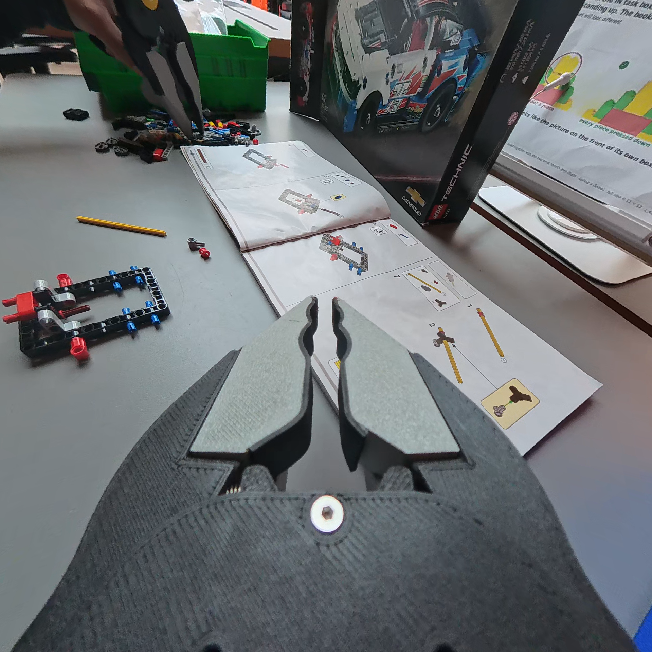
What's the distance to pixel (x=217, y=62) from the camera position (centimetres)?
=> 46.1 centimetres
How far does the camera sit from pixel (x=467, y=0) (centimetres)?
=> 24.1 centimetres
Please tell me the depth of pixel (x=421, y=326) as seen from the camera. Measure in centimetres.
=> 23.9 centimetres
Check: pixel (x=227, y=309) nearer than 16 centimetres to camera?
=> no
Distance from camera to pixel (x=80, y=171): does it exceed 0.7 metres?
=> no
